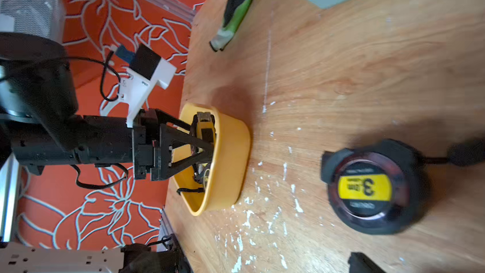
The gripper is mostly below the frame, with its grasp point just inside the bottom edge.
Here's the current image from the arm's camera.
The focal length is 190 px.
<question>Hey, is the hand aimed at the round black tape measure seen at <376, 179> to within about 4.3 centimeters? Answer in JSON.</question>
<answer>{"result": false}</answer>
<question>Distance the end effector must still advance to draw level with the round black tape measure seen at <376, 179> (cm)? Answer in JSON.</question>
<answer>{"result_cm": 4.2}</answer>
